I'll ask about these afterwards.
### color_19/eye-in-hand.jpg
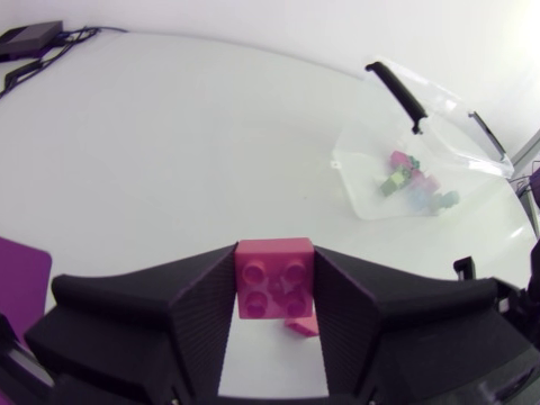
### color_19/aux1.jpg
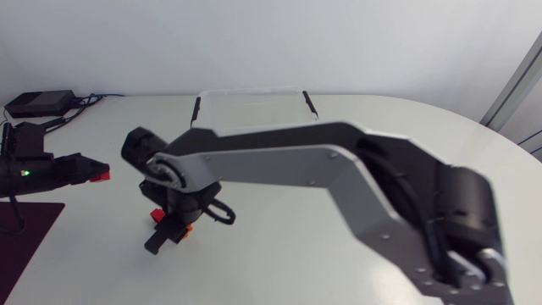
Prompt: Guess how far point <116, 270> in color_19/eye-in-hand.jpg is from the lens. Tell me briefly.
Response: 21.9 cm from the camera.

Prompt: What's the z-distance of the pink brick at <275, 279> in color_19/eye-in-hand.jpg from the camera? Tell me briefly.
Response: 9.6 cm.

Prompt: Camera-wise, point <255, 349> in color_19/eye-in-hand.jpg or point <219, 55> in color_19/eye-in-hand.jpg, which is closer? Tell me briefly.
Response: It's point <255, 349> in color_19/eye-in-hand.jpg.

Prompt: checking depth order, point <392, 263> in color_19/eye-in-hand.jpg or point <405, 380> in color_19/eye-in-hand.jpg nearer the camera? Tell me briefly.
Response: Point <405, 380> in color_19/eye-in-hand.jpg is nearer.

